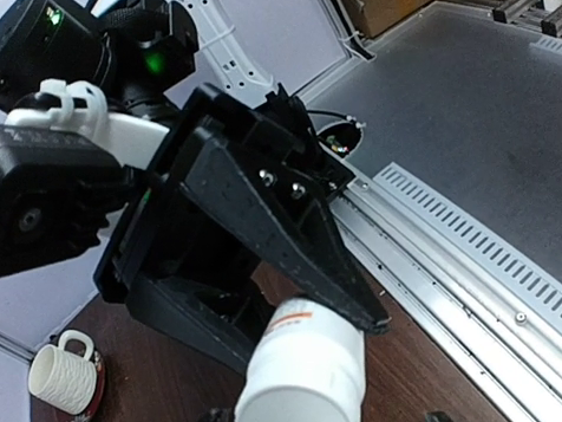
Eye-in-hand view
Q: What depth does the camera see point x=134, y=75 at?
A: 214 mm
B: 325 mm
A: A: 214 mm
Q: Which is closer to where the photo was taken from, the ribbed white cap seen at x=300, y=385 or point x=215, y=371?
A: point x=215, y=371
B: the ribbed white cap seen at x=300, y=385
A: B: the ribbed white cap seen at x=300, y=385
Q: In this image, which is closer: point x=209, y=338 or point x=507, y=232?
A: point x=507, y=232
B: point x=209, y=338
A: B: point x=209, y=338
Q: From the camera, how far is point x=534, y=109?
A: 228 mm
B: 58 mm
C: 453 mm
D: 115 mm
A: C: 453 mm
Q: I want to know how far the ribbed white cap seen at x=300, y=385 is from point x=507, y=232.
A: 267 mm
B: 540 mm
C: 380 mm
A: C: 380 mm
